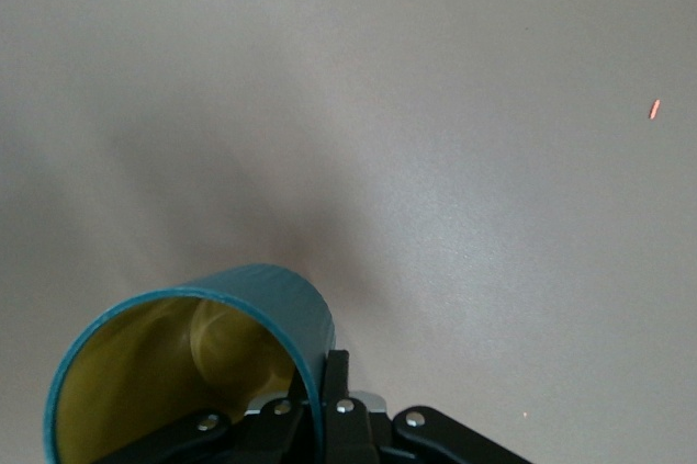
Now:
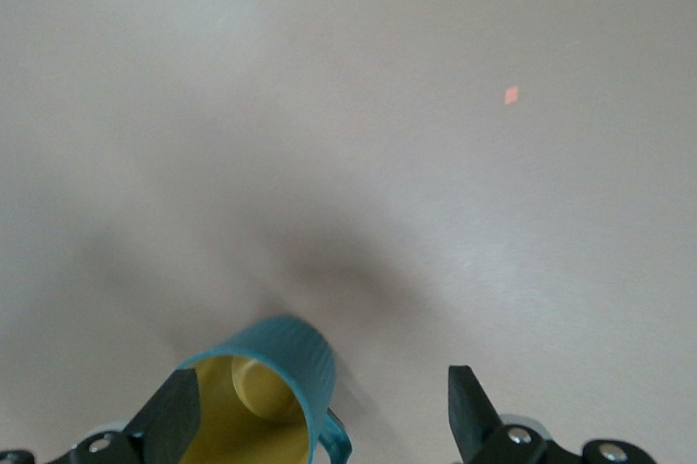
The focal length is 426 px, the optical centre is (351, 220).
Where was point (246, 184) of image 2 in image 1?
[320, 127]
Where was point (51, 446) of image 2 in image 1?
[6, 374]
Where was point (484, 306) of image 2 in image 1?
[551, 333]
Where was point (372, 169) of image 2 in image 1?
[472, 150]
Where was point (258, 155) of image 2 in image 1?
[344, 96]
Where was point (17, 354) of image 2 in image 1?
out of view
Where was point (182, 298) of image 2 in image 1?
[209, 241]
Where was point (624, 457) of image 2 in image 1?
on the gripper
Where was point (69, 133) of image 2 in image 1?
[109, 0]
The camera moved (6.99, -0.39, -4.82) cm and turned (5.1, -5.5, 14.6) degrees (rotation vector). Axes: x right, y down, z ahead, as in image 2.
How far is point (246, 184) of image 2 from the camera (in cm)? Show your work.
In image 1: (320, 127)
Lens distortion: small
With the camera's turn undone = (320, 127) rotated by (-5.1, 5.5, -14.6) degrees = (343, 171)
Disparity in x = 343 − 246 = 97 px
Pixels from centre = 343 − 351 = -8 px
Depth = (focal length × move right − pixels from centre × move ahead) / disparity = (426 × 6.99 − (-8) × (-4.82)) / 97 = (2977.74 − 38.56) / 97 = 2939.18 / 97 = 30.3 cm
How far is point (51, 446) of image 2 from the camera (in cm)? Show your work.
In image 1: (6, 374)
Lens distortion: small
With the camera's turn undone = (6, 374) rotated by (-5.1, 5.5, -14.6) degrees = (107, 483)
Disparity in x = 107 − 51 = 56 px
Pixels from centre = 107 − 351 = -244 px
Depth = (focal length × move right − pixels from centre × move ahead) / disparity = (426 × 6.99 − (-244) × (-4.82)) / 56 = (2977.74 − 1176.08) / 56 = 1801.66 / 56 = 32.2 cm
